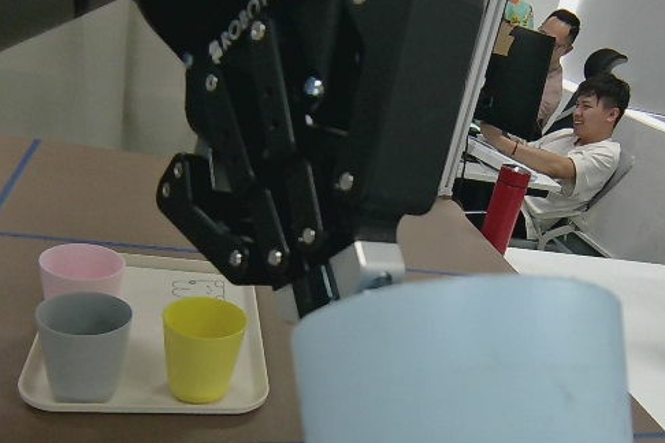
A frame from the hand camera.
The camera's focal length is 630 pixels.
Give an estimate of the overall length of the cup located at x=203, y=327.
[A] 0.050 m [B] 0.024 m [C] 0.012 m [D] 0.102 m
D
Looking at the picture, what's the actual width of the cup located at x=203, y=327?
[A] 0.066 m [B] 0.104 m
A
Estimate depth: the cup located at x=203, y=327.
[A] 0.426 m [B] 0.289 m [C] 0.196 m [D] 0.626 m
D
